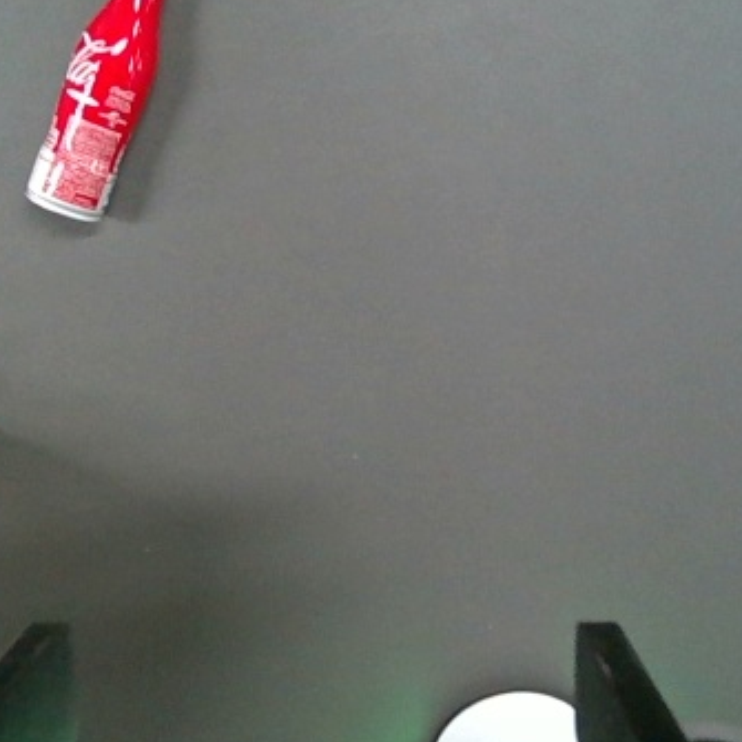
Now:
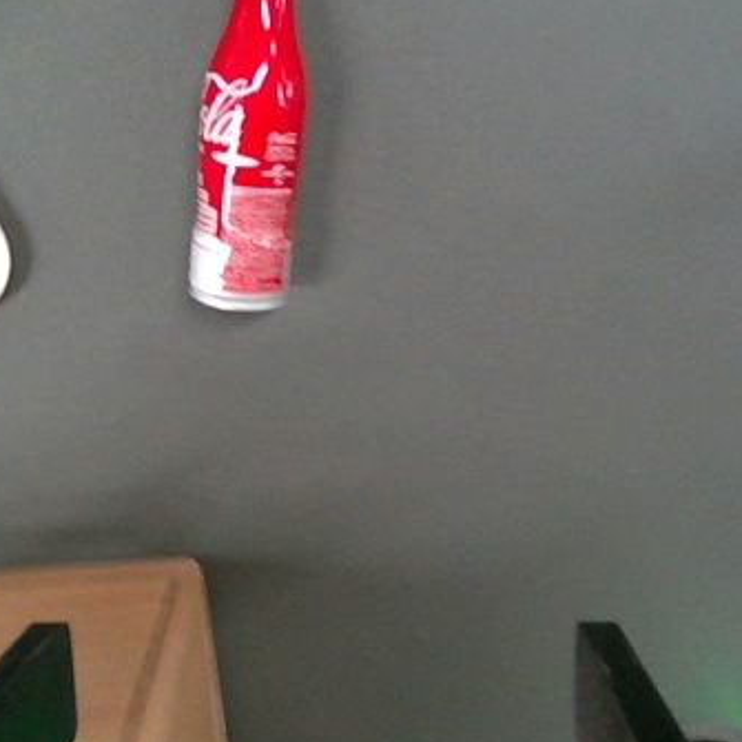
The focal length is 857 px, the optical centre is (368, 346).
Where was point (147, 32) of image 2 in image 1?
out of view
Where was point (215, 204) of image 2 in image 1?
[60, 127]
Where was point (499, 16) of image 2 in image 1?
[320, 61]
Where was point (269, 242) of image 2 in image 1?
[93, 168]
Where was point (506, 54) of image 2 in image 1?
[319, 90]
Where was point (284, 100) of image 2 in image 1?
[133, 68]
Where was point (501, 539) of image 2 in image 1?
[230, 481]
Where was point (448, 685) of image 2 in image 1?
[157, 602]
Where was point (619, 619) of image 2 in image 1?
[314, 583]
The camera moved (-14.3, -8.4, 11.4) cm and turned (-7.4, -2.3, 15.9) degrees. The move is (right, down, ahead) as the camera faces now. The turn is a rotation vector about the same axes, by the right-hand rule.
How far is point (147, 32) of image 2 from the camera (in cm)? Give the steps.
Match in image 1: out of view, so can't triangulate
Depth ≈ 43.8 cm
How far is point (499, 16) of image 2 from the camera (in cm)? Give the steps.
Match in image 1: (320, 61)
Lens distortion: small
Corrected for the turn = (320, 61) rotated by (7.4, 2.3, -15.9) degrees = (257, -45)
Shift in x = 257 - 499 = -242 px
Pixels from centre = 257 - 368 = -111 px
Depth = (focal length · move right - pixels from centre · move ahead) / shift = (857 · (-14.3) - (-111) · 11.4) / (-242) = (-12255.1 - (-1265.4)) / (-242) = -10989.7 / (-242) = 45.4 cm
